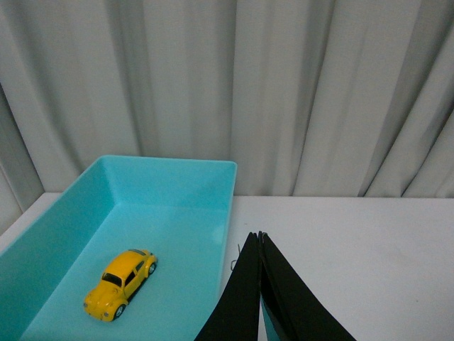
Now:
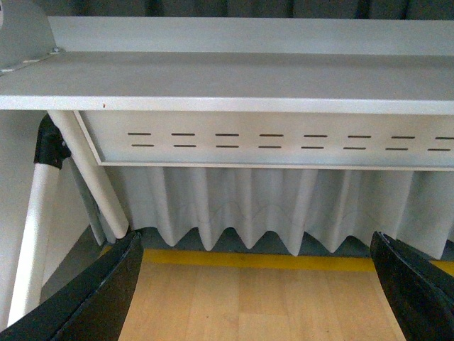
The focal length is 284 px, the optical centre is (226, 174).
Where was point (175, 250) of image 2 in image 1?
hidden
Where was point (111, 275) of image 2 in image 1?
on the gripper
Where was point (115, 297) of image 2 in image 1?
on the gripper
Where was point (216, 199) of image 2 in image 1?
hidden
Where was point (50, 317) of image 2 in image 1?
on the gripper
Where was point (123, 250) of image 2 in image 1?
on the gripper
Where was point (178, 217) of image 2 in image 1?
hidden
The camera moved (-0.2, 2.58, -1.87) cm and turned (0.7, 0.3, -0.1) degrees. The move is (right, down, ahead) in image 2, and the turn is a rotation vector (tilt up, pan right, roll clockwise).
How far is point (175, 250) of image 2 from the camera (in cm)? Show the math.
Same point in image 1: hidden, so can't triangulate
Depth ≈ 81.7 cm
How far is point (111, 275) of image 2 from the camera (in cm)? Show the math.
Same point in image 1: it moves with the camera, so can't triangulate
Depth ≈ 7.7 cm
